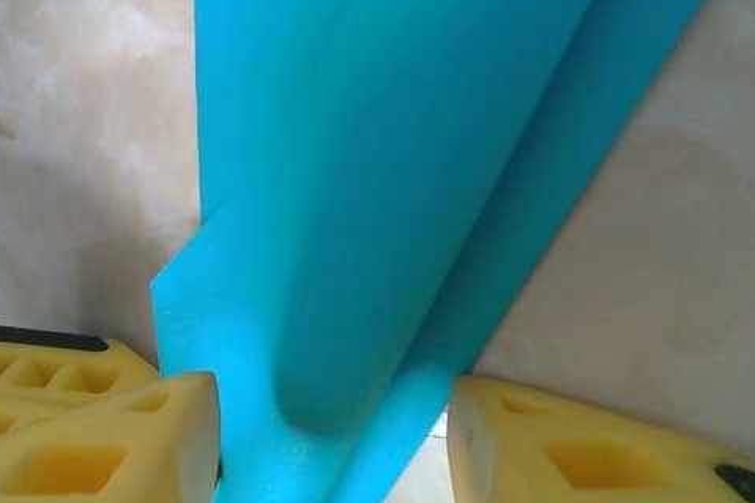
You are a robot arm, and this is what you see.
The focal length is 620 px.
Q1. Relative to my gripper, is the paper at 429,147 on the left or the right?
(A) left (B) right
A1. B

